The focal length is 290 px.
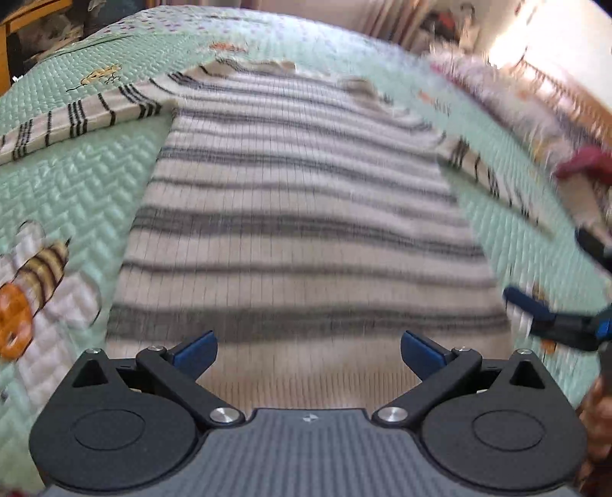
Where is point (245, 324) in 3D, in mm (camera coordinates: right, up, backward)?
(-43, -41, -192)

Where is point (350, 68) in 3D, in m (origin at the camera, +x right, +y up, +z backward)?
(0.117, 0.533, -0.638)

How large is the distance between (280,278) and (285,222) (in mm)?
55

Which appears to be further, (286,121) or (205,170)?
(286,121)

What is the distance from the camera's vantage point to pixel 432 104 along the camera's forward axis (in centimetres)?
66.3

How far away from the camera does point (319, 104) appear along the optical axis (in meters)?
0.41

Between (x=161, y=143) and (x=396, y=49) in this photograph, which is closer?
(x=161, y=143)

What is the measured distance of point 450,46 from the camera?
1503mm

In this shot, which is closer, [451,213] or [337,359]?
[337,359]

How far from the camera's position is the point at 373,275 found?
24.3 centimetres

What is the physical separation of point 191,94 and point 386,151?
29.6cm

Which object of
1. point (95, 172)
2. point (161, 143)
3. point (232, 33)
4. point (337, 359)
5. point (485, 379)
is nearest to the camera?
point (485, 379)

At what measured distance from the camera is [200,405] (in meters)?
0.06

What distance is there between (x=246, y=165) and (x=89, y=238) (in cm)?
17.0

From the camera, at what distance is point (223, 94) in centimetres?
35.4

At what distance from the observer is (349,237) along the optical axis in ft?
0.84

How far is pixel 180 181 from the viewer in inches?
9.39

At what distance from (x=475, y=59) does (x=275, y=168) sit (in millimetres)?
1639

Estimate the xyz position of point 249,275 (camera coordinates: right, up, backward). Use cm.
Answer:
(-4.4, -0.9, -21.1)

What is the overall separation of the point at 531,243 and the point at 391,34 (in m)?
2.31

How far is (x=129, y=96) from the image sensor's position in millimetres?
307

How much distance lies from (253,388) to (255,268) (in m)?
0.09

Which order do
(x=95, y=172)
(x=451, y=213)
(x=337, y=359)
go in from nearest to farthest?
(x=337, y=359), (x=95, y=172), (x=451, y=213)
